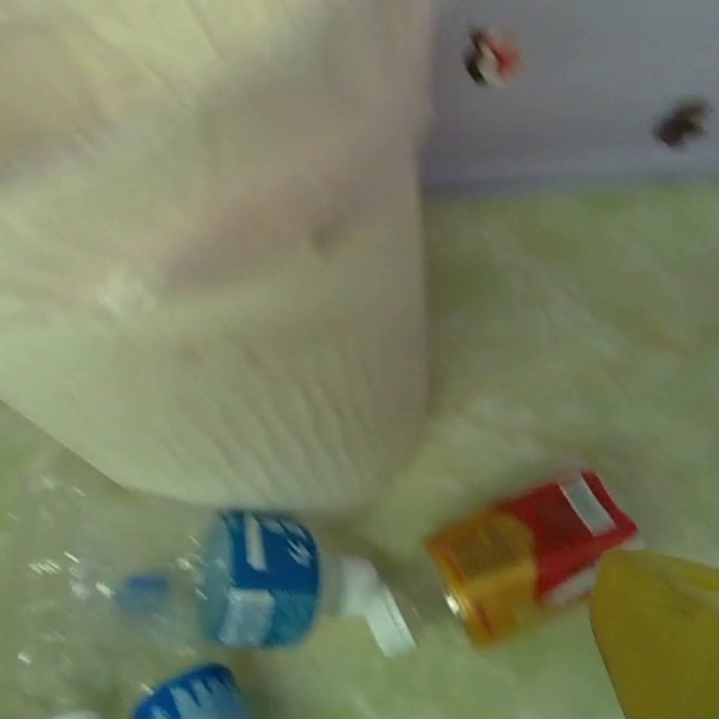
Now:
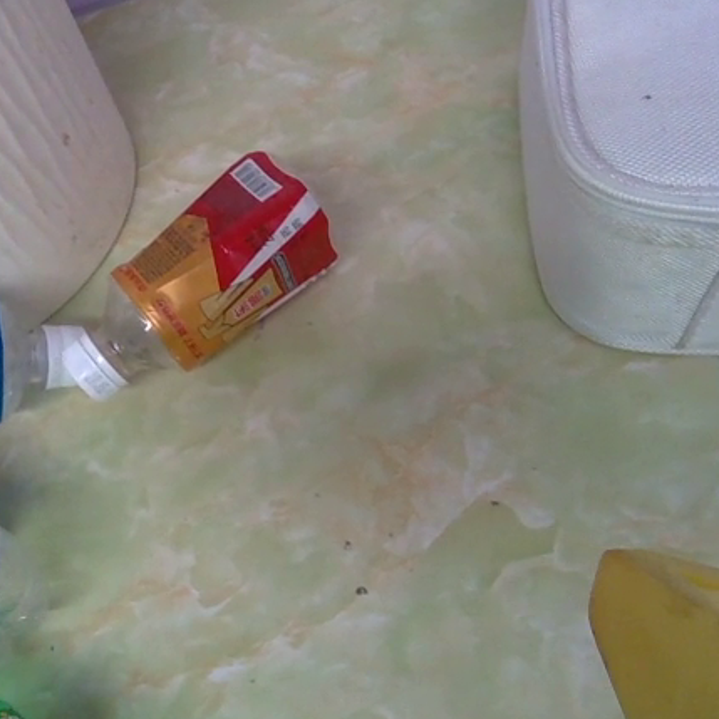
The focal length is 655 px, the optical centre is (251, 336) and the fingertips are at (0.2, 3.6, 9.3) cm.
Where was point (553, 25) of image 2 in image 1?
out of view
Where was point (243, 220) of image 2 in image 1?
[571, 547]
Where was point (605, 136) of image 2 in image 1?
out of view
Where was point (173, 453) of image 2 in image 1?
out of view
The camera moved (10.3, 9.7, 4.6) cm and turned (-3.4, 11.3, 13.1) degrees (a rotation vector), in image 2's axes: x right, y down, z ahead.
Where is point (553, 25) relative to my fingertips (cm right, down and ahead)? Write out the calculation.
In image 1: out of view, so can't triangulate
Estimated depth ≈ 24.3 cm
Right of the camera ≈ 11.4 cm
Down from the camera ≈ -11.7 cm
Offset = (right, down, depth) − fingertips = (11.4, -11.7, 24.3) − (0.2, 3.6, 9.3) = (11.2, -15.3, 15.0) cm
Between the fingers? no
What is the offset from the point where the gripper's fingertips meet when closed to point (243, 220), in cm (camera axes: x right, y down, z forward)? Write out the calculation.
In image 1: (571, 547)
Lens distortion: small
Corrected for the turn = (571, 547) rotated by (3.4, -11.3, -13.1) degrees = (452, 434)
Disparity in y = 434 − 220 = 214 px
Pixels from centre = 434 − 336 = 98 px
Depth = (focal length × move down − pixels from centre × move ahead) / disparity = (655 × 9.7 − 98 × 4.6) / 214 = (6353.5 − 450.8) / 214 = 5902.7 / 214 = 27.6 cm
Right of the camera = (x − centre x) × depth / focal length = (243 − 251) × 27.6 / 655 = -0.3 cm
Down from the camera = (y − centre y) × depth / focal length = (220 − 336) × 27.6 / 655 = -4.9 cm
Offset = (right, down, depth) − fingertips = (-0.3, -4.9, 27.6) − (0.2, 3.6, 9.3) = (-0.5, -8.5, 18.3) cm
Between the fingers? no
